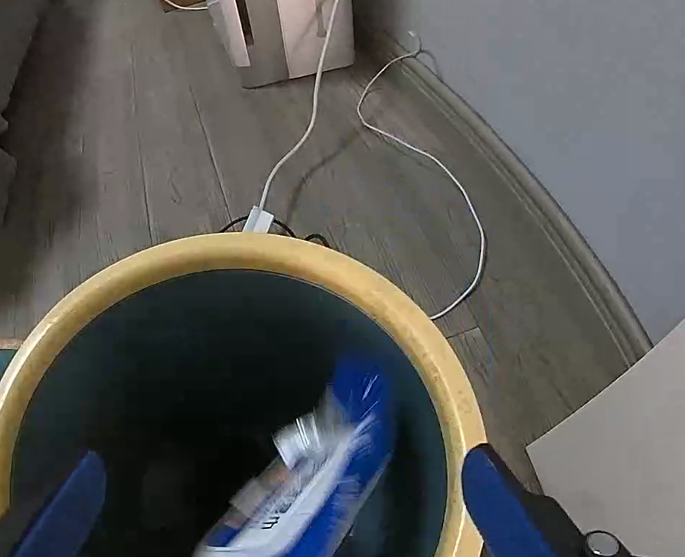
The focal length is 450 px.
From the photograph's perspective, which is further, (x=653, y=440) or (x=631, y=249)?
(x=631, y=249)

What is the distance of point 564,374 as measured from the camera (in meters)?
0.47

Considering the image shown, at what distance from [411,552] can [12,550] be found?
18.6cm

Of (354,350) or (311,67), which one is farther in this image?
(311,67)

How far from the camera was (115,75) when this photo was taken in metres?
0.92

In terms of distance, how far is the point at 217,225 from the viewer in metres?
0.61

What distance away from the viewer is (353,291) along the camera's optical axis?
0.765ft

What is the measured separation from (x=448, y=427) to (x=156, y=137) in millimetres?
745

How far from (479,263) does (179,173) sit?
47.4 cm

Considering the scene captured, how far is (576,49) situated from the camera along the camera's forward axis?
1.260 feet

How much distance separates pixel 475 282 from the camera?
539 millimetres

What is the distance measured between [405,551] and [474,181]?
0.54 m

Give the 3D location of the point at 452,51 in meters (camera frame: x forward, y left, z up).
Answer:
(0.612, -0.175, 0.347)

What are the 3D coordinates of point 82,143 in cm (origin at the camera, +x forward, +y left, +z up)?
(75.7, 50.2, 28.3)

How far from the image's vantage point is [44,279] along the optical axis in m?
0.57

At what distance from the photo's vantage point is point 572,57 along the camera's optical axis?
39.6 centimetres

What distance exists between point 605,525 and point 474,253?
365mm

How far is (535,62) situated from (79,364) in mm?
545

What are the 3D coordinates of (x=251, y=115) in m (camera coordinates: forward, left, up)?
(0.760, 0.154, 0.296)

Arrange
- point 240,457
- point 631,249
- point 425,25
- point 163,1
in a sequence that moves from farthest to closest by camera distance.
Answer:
point 163,1 > point 425,25 > point 631,249 > point 240,457

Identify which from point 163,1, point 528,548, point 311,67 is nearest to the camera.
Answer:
point 528,548

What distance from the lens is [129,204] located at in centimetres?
64.3

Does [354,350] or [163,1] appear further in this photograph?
[163,1]
